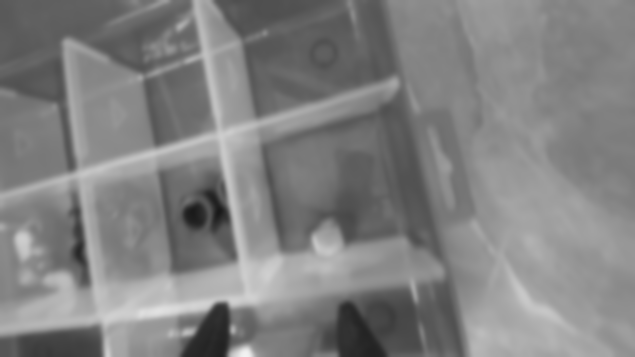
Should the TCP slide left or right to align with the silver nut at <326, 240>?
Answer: right
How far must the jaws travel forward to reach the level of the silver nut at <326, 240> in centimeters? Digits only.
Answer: 4.3
